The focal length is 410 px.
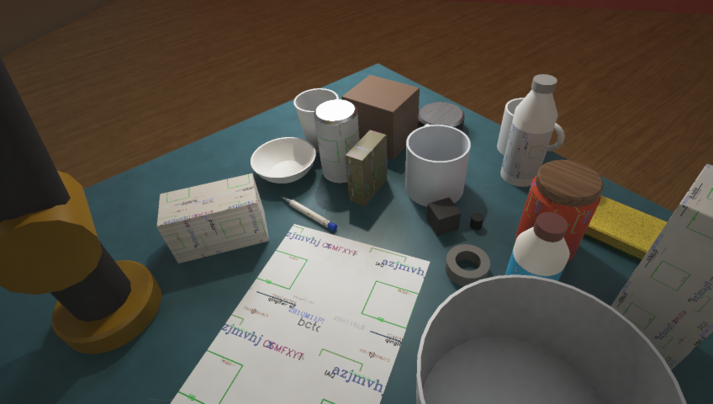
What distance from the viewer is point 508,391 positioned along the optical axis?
428 mm

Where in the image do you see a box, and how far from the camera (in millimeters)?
[212, 218], 545 millimeters

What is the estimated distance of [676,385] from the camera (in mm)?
317

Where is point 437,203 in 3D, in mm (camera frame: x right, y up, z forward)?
(116, -2, 589)

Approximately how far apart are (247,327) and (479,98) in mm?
2048

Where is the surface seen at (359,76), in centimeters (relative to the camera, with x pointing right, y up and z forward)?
(0.7, 28.8, 94.5)

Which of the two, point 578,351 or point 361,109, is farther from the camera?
point 361,109

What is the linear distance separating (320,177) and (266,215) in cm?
11.6

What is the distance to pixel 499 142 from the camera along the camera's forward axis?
709 mm

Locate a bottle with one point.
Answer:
(530, 133)

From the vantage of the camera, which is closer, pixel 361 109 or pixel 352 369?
pixel 352 369

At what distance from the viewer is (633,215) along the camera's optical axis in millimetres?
561

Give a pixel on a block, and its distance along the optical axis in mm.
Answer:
[443,216], 569 mm

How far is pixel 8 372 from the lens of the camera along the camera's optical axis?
48.3cm

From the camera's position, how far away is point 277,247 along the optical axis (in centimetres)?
59.4

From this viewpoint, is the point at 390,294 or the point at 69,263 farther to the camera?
the point at 390,294

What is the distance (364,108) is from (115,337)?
18.65 inches

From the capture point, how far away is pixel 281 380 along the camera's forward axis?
1.493 ft

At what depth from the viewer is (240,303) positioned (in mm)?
530

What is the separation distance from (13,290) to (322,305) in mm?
314
